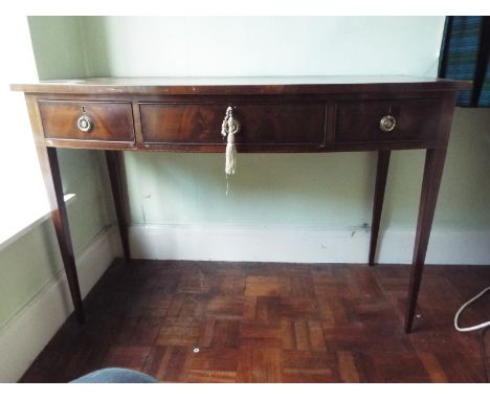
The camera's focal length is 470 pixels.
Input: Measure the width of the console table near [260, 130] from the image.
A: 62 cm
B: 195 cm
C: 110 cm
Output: C
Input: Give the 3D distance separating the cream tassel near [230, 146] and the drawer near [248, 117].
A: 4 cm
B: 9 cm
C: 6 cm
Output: B
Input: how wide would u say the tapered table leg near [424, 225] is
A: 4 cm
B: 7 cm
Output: A
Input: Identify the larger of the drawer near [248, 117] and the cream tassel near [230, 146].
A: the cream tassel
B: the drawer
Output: B
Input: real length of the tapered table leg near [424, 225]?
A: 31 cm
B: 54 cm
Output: B
